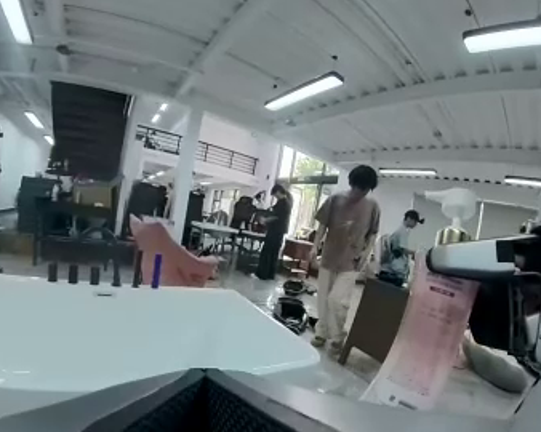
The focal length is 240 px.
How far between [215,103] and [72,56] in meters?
2.40

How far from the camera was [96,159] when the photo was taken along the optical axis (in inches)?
152.76

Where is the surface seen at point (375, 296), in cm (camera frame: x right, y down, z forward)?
(88.3, 63.6, 194.5)

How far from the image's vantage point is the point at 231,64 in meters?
2.99

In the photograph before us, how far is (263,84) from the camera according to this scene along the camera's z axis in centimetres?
342.8

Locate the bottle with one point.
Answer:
(429, 336)

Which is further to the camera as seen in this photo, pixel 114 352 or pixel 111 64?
pixel 111 64

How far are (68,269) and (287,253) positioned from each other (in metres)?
4.35

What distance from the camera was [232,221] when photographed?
5.04 metres

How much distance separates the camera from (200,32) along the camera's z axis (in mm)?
2359

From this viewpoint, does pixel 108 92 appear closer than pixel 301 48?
No

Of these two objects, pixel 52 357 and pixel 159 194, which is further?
pixel 159 194

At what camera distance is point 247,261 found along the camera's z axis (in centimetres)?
482.2

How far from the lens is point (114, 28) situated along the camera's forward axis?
2.08m

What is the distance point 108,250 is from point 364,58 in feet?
13.61

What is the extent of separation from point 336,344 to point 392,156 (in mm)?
4154

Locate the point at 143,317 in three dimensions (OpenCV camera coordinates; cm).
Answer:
(-59.4, 49.0, 97.9)

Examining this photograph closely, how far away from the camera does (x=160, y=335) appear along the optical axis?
3.376 ft
